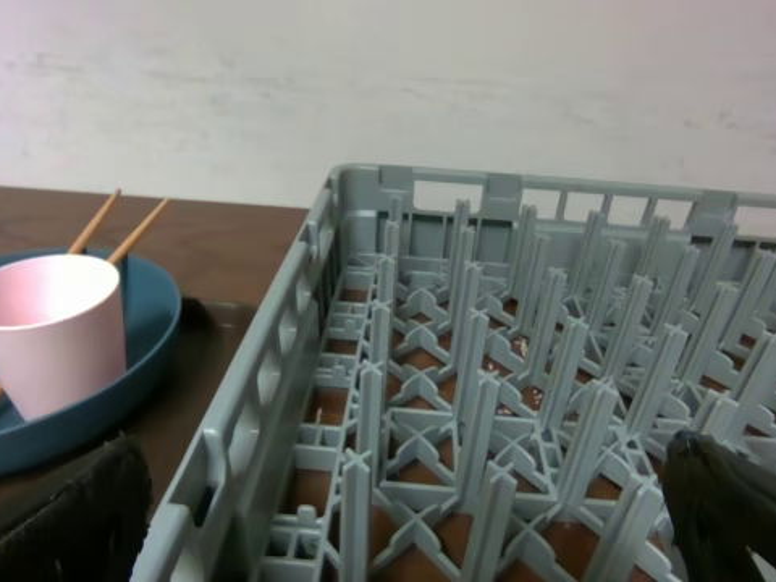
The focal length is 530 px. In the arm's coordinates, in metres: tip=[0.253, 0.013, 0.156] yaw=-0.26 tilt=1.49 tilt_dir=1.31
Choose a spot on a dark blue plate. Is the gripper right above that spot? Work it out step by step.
Dark blue plate: at (44, 437)
Spot straight below the gripper: below the picture
Offset right in the picture ≈ -0.174 m
Offset up in the picture ≈ 0.124 m
Picture right, in the arm's axes = (cos(yaw), sin(yaw)) = (cos(-0.26), sin(-0.26)) = (0.966, -0.257)
Picture up, in the arm's axes = (-sin(yaw), cos(yaw)) = (0.257, 0.966)
Move = offset right × picture right + offset up × picture up = -0.174 × (0.966, -0.257) + 0.124 × (0.257, 0.966) = (-0.136, 0.165) m
New position = tip + move = (0.253, 0.013) + (-0.136, 0.165) = (0.117, 0.178) m
Distance to move = √((-0.136)² + 0.165²) = 0.214 m
Lined up (within 0.02 m)? 0.214 ≥ 0.02, so no
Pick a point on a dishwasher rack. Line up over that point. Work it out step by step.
Dishwasher rack: at (561, 403)
Spot straight below the gripper: below the picture
Offset right in the picture ≈ 0.101 m
Offset up in the picture ≈ 0.173 m
Picture right, in the arm's axes = (cos(yaw), sin(yaw)) = (cos(-0.26), sin(-0.26)) = (0.966, -0.257)
Picture up, in the arm's axes = (-sin(yaw), cos(yaw)) = (0.257, 0.966)
Move = offset right × picture right + offset up × picture up = 0.101 × (0.966, -0.257) + 0.173 × (0.257, 0.966) = (0.142, 0.141) m
New position = tip + move = (0.253, 0.013) + (0.142, 0.141) = (0.395, 0.154) m
Distance to move = √(0.142² + 0.141²) = 0.200 m
Already lined up (within 0.02 m)? 0.200 ≥ 0.02, so no
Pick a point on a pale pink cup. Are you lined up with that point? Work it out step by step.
Pale pink cup: at (44, 330)
Spot straight below the gripper: below the picture
Offset right in the picture ≈ -0.171 m
Offset up in the picture ≈ 0.145 m
Picture right, in the arm's axes = (cos(yaw), sin(yaw)) = (cos(-0.26), sin(-0.26)) = (0.966, -0.257)
Picture up, in the arm's axes = (-sin(yaw), cos(yaw)) = (0.257, 0.966)
Move = offset right × picture right + offset up × picture up = -0.171 × (0.966, -0.257) + 0.145 × (0.257, 0.966) = (-0.128, 0.184) m
New position = tip + move = (0.253, 0.013) + (-0.128, 0.184) = (0.125, 0.197) m
Distance to move = √((-0.128)² + 0.184²) = 0.224 m
Lined up (within 0.02 m)? 0.224 ≥ 0.02, so no
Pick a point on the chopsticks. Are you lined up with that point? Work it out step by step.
Chopsticks: at (97, 220)
Spot straight below the gripper: below the picture
Offset right in the picture ≈ -0.241 m
Offset up in the picture ≈ 0.326 m
Picture right, in the arm's axes = (cos(yaw), sin(yaw)) = (cos(-0.26), sin(-0.26)) = (0.966, -0.257)
Picture up, in the arm's axes = (-sin(yaw), cos(yaw)) = (0.257, 0.966)
Move = offset right × picture right + offset up × picture up = -0.241 × (0.966, -0.257) + 0.326 × (0.257, 0.966) = (-0.149, 0.377) m
New position = tip + move = (0.253, 0.013) + (-0.149, 0.377) = (0.104, 0.390) m
Distance to move = √((-0.149)² + 0.377²) = 0.405 m
Lined up (within 0.02 m)? 0.405 ≥ 0.02, so no
